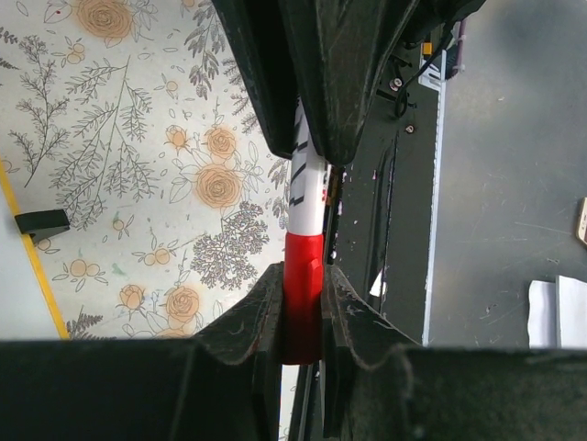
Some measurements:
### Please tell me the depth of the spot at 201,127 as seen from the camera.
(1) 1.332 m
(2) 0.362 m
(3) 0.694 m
(2)

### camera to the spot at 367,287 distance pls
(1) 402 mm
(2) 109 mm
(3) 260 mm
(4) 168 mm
(1)

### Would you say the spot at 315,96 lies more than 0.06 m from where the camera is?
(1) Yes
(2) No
(1)

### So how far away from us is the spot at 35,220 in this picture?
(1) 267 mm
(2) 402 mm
(1)

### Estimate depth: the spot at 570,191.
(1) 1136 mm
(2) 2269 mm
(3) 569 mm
(3)

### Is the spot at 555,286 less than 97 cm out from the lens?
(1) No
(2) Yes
(2)

